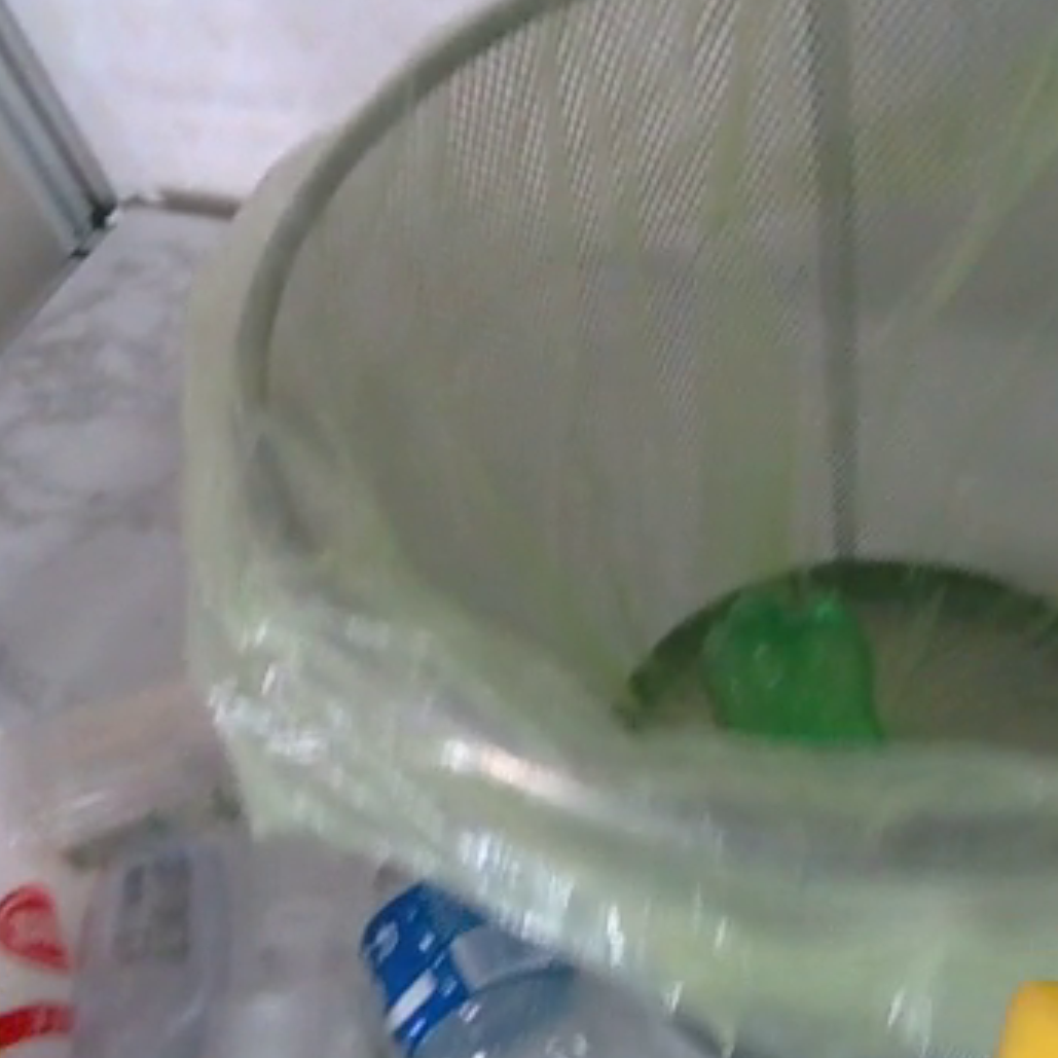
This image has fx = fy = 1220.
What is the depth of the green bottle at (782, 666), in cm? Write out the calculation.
True size: about 6.5 cm
Edge pixels: (701, 666), (871, 666)
Apparent size = 871 - 701 = 170 px
Depth = focal length * true size / apparent size = 1220 * 6.5 / 170 = 46.6 cm
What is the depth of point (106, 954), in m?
0.440
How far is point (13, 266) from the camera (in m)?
0.856
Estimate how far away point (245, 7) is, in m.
0.664
